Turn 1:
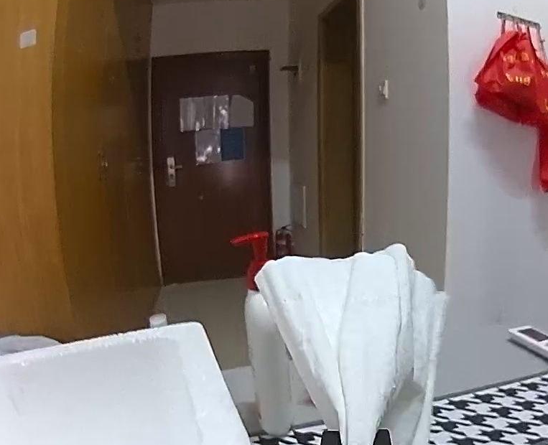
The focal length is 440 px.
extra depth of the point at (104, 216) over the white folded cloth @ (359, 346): 1.86 metres
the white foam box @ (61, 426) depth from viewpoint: 0.26 metres
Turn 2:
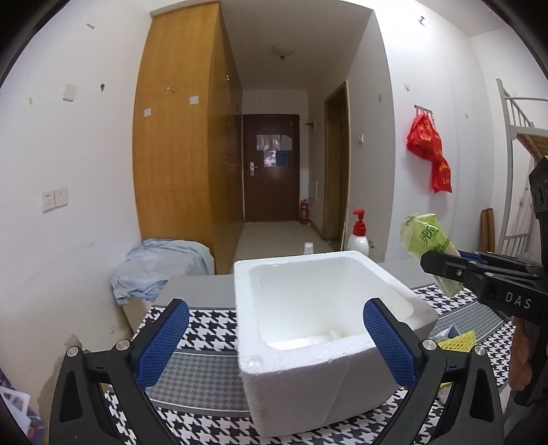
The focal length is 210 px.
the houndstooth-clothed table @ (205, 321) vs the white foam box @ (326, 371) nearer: The white foam box
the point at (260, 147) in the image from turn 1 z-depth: 3.90 metres
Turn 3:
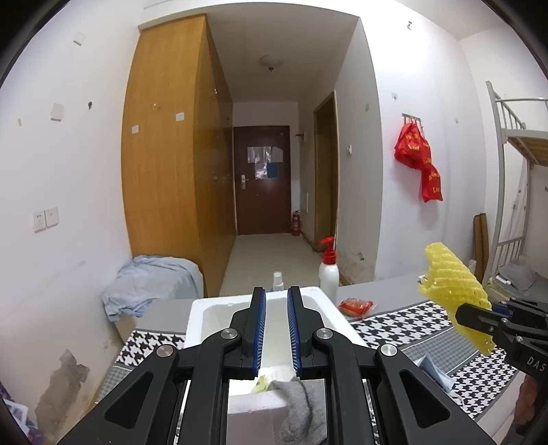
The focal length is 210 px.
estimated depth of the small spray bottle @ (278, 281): 0.42 metres
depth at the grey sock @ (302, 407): 0.11 metres
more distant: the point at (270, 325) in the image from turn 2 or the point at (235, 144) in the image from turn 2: The point at (235, 144) in the image from turn 2
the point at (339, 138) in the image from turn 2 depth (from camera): 2.49 metres
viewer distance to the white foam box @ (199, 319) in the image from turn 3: 0.23 metres
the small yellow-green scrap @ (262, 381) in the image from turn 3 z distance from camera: 0.27 metres
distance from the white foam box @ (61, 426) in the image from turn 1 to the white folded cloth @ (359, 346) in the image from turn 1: 0.24 metres
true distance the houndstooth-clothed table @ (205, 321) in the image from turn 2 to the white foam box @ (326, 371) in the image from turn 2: 0.32 metres
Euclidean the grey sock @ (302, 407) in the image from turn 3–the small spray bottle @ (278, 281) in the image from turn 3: 0.31 metres
